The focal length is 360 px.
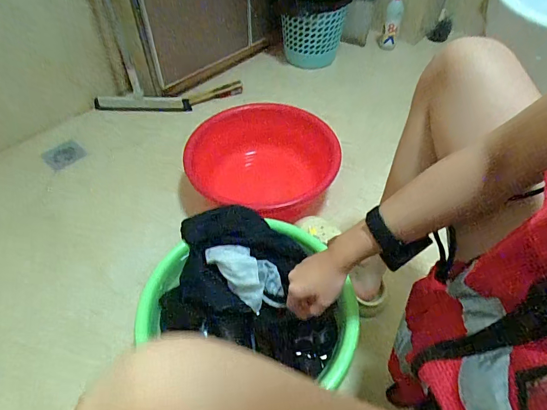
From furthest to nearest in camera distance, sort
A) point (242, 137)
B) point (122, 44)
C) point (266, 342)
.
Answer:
point (122, 44), point (242, 137), point (266, 342)

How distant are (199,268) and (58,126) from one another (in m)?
0.685

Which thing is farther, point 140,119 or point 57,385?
point 140,119

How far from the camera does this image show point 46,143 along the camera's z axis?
1.047 m

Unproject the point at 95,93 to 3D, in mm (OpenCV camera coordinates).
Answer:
(-553, -346, 1127)

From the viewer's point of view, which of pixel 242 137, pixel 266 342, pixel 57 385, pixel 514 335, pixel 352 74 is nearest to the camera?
pixel 514 335

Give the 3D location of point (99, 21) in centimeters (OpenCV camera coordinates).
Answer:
(-47.9, -50.6, 100.0)

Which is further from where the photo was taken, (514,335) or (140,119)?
(140,119)

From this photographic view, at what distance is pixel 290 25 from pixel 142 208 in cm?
75.4

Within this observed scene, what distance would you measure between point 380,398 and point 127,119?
3.204 feet

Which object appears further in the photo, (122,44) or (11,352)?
(122,44)

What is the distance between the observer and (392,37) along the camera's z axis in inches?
53.30

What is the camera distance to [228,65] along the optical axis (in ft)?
4.097

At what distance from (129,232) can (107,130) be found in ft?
1.107

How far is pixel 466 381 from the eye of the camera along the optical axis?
0.960ft

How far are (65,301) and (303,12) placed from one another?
1.018 m

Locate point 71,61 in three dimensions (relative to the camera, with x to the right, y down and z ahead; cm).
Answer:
(-56.9, -40.2, 102.1)

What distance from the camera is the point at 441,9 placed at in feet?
4.511

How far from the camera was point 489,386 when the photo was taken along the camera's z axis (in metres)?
0.270

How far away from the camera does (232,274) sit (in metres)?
0.607

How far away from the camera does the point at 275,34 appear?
4.312ft

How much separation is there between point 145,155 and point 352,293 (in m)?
0.730

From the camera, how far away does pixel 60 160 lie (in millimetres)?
1011
